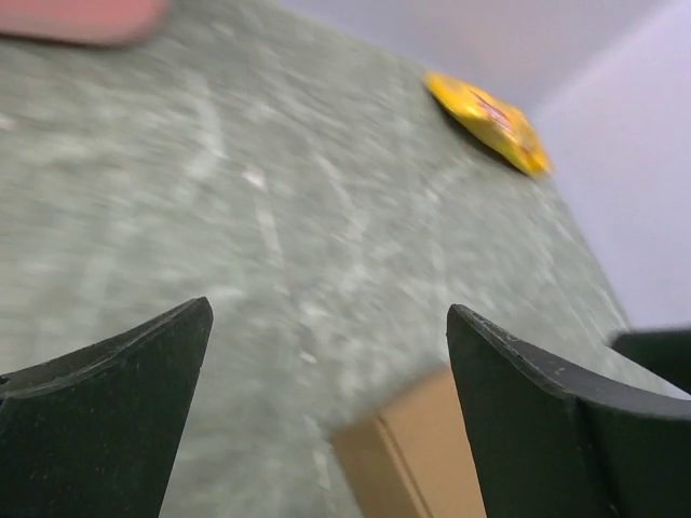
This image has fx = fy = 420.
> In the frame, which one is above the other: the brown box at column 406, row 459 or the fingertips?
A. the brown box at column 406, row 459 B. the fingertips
B
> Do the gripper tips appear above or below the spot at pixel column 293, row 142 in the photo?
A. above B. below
B
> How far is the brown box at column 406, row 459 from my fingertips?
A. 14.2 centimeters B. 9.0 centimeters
A
